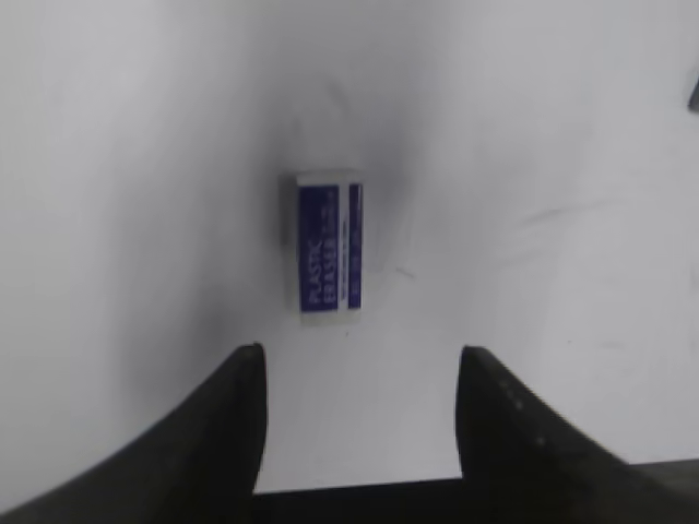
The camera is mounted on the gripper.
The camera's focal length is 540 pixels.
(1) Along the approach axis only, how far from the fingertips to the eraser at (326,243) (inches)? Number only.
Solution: 2.0
